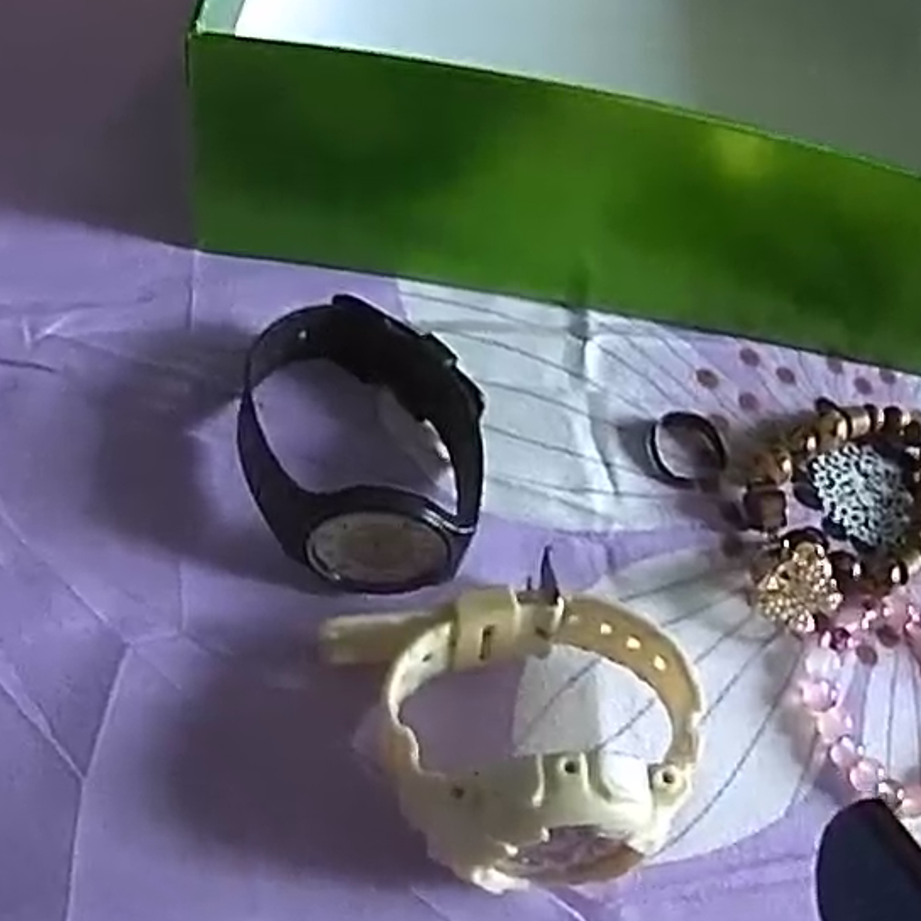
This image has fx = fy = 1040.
If someone at the camera is told to take the rightmost of the two, which do they pick, the black watch at pixel column 380, row 540 or the cream watch at pixel column 549, row 815?
A) the cream watch
B) the black watch
Answer:
A)
Which is safer from a crop that removes the top part of the photo, the cream watch at pixel column 549, row 815 or the black watch at pixel column 380, row 540?
A) the black watch
B) the cream watch
Answer:
B)
From the camera's viewpoint, on which side of the cream watch at pixel column 549, row 815 is the black watch at pixel column 380, row 540 located: right or left?
A) left
B) right
Answer:
A)
